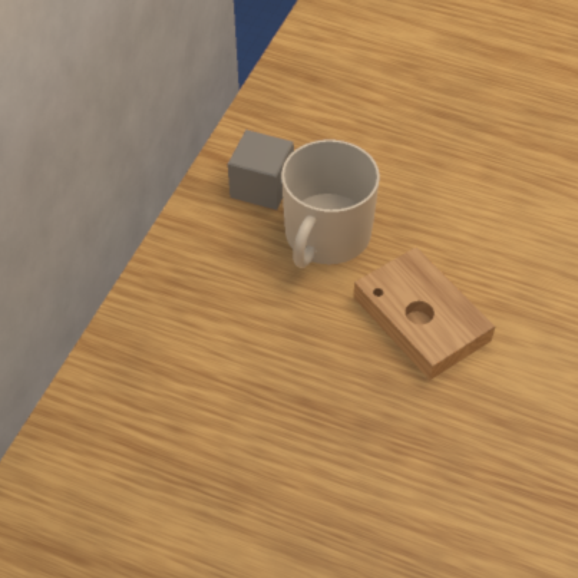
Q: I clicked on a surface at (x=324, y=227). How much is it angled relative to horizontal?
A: 88°
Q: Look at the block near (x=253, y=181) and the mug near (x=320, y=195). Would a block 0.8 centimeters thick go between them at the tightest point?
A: yes
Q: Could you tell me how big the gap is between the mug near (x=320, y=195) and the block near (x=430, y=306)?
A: 3.5 centimeters
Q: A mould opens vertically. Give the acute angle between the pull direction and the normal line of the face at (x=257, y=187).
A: 90°
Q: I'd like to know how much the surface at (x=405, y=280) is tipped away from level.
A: 0°
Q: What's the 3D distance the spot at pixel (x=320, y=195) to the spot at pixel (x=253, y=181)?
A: 6.8 centimeters
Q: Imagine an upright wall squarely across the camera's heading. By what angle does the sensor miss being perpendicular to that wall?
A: 37°
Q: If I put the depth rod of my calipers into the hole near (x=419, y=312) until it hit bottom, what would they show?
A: 1.6 centimeters
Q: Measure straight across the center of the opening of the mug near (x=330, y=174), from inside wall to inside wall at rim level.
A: 8.2 centimeters
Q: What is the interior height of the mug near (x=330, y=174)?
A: 6.7 centimeters
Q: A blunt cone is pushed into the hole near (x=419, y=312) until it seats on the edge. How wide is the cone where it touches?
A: 2.6 centimeters
